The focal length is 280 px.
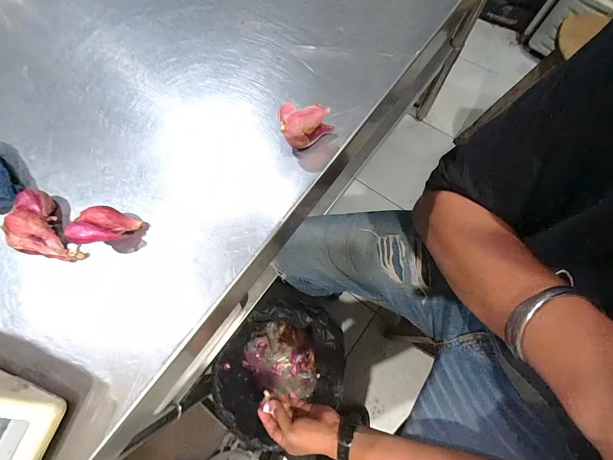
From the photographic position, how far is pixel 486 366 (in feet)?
1.353

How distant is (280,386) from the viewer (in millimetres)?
777

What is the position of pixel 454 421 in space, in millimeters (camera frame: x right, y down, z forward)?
(220, 285, 409)

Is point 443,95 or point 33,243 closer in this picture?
point 33,243

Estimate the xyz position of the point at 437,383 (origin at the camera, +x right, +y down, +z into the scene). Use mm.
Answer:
(209, 244, 438)

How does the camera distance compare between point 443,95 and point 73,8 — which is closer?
point 73,8

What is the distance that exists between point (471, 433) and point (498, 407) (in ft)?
0.173

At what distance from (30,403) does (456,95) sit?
1.492 m

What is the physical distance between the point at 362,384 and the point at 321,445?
58.7 centimetres

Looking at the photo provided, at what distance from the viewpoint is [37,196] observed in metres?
0.208

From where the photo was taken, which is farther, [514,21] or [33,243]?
[514,21]

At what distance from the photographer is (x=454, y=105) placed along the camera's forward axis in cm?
119.3

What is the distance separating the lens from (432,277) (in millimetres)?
463

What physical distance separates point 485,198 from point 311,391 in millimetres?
713

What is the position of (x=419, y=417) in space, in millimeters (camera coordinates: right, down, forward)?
(179, 296, 436)

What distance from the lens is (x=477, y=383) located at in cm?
41.2

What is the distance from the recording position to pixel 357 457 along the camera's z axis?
16.01 inches

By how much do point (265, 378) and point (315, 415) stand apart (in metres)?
0.366

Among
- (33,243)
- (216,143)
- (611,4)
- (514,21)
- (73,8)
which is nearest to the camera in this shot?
(33,243)

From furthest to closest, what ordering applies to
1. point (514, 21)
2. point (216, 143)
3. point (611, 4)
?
point (514, 21), point (611, 4), point (216, 143)

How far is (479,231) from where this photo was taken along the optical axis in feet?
0.867

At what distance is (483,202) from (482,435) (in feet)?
1.106

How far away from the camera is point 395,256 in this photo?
0.468 metres
